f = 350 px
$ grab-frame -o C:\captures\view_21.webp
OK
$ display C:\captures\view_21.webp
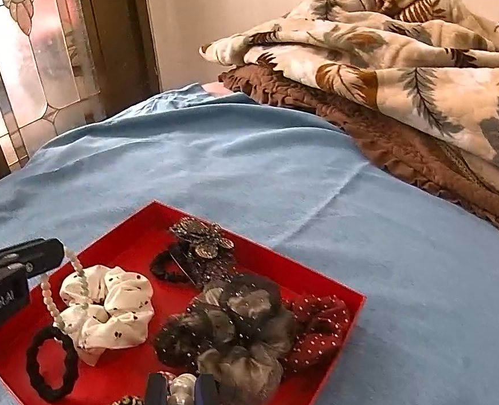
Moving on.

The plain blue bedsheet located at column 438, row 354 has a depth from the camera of 10.6 inches.
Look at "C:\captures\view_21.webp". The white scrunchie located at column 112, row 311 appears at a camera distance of 9.8 inches.
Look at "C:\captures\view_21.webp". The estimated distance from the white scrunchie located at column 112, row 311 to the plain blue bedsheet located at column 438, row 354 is 11.4 inches.
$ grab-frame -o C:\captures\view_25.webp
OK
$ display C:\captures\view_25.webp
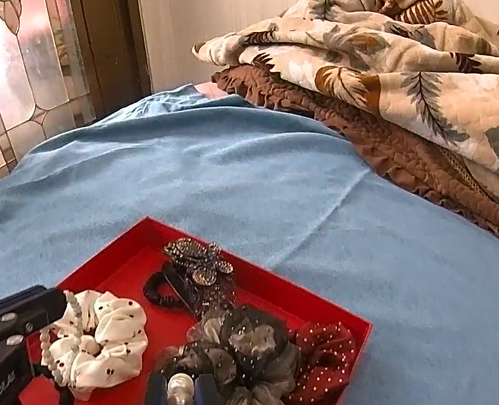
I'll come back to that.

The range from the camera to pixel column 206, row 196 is 17.1 inches.
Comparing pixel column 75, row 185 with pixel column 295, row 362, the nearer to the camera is pixel column 295, row 362.
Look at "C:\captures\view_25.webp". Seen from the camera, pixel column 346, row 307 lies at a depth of 12.3 inches.
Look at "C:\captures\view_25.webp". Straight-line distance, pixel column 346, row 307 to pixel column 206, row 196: 8.5 inches.
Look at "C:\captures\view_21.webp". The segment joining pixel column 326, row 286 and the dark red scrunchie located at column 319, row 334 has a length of 2.4 inches.
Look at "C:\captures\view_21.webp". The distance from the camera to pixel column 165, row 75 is 45.7 inches.
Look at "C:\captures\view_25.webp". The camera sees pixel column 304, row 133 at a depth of 22.4 inches.
